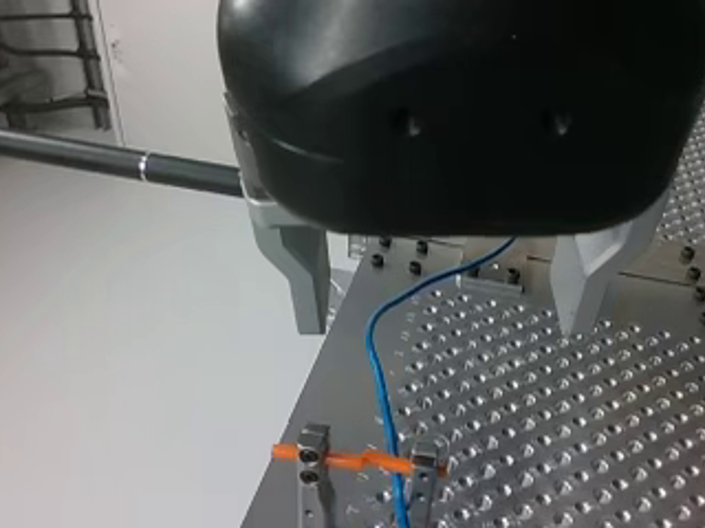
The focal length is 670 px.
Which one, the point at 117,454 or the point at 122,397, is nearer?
the point at 117,454

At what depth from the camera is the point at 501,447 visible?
14.30 inches

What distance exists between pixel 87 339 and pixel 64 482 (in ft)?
1.253

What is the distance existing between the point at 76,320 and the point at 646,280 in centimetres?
133.1

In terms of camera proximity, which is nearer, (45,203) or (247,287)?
(247,287)

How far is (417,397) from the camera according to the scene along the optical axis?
0.394 meters

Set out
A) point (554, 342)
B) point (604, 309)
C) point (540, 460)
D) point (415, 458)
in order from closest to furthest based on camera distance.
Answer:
point (415, 458) → point (540, 460) → point (554, 342) → point (604, 309)

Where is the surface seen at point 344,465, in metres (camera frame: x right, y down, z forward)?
(-0.002, 0.047, 0.154)

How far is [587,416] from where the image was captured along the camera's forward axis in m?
0.384

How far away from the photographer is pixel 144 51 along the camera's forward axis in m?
1.831

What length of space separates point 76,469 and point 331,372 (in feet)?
3.135

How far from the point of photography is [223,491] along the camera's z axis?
116.3 centimetres

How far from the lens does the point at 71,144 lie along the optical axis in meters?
0.710

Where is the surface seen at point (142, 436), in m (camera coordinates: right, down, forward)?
(-0.388, 0.320, 1.260)

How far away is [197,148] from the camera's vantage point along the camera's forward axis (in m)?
1.960

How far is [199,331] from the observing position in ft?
4.972

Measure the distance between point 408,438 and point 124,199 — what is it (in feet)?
5.736
